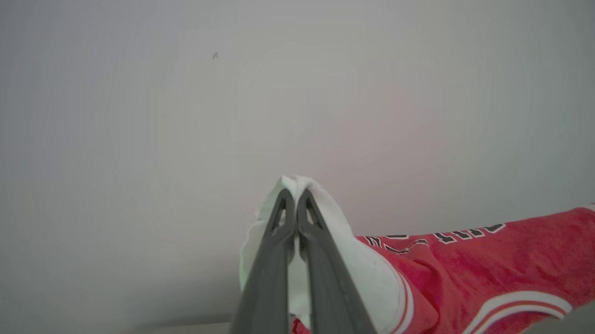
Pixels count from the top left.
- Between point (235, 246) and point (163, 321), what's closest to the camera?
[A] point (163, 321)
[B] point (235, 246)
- B
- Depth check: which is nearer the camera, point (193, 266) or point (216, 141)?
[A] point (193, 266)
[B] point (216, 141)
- B
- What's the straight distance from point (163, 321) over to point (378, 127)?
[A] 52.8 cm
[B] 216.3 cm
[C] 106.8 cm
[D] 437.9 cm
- A
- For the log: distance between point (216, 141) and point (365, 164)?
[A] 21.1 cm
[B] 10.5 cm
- A
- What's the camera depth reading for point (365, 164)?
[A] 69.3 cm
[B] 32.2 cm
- B
